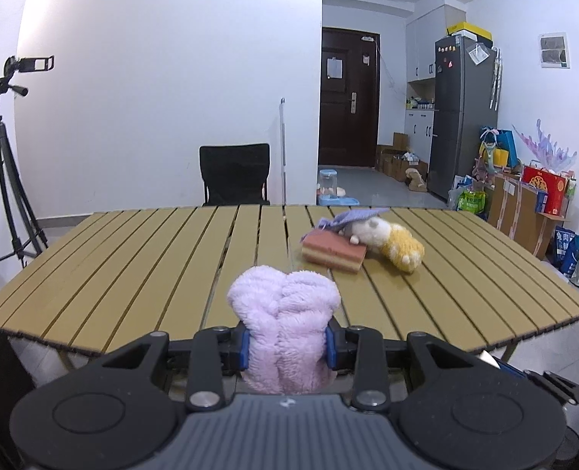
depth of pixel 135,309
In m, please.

About 0.341 meters.

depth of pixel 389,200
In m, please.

About 2.683 meters.

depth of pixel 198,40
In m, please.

About 1.492 meters.

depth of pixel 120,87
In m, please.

About 1.555 meters.

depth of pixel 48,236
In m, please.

About 1.722 meters.

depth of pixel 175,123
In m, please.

About 1.705 meters.

